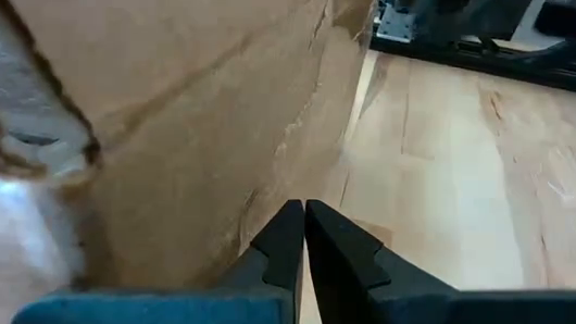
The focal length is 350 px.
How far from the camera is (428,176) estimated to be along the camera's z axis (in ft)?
1.016

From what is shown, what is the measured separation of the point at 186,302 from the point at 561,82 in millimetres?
604

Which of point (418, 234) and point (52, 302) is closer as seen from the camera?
point (52, 302)

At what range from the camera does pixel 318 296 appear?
0.090 metres

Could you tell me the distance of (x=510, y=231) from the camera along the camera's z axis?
268mm

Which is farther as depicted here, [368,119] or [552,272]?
[368,119]

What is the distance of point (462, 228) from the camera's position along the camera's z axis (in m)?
0.265

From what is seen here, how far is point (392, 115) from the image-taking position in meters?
0.387

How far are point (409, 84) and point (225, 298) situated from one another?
1.528 feet

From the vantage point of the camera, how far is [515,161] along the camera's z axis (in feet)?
1.125

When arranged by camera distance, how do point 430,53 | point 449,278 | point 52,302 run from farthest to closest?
point 430,53 → point 449,278 → point 52,302

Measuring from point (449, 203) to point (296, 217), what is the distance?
23.2 cm

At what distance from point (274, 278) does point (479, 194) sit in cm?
28.8

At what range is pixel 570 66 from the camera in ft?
1.617

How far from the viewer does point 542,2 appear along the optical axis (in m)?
0.250

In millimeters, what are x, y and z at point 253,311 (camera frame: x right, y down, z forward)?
(-3, 15, 35)

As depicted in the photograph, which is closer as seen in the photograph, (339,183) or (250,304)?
(250,304)

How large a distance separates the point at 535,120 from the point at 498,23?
20.5cm

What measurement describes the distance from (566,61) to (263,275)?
597 mm

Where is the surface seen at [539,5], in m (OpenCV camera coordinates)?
(0.178, -0.110, 0.252)

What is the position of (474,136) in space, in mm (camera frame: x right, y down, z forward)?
(193, -27, 371)

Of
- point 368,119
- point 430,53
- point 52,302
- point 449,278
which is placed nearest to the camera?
point 52,302

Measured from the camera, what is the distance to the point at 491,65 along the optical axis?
501 millimetres
